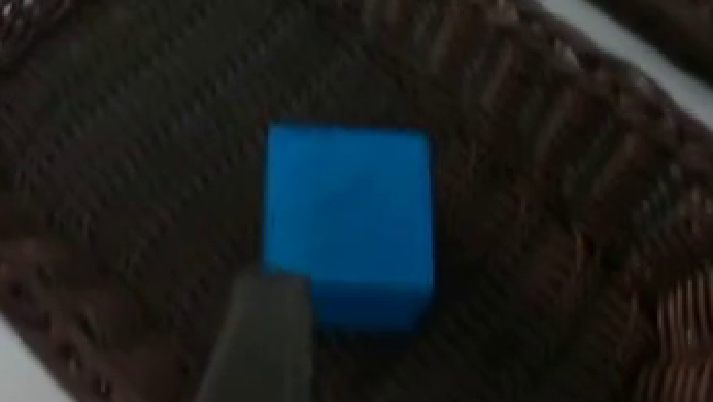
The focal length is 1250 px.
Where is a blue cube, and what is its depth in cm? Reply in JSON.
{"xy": [347, 217], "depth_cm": 37.1}
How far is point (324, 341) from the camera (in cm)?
40.3
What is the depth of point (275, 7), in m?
0.463
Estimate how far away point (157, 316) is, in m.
0.408
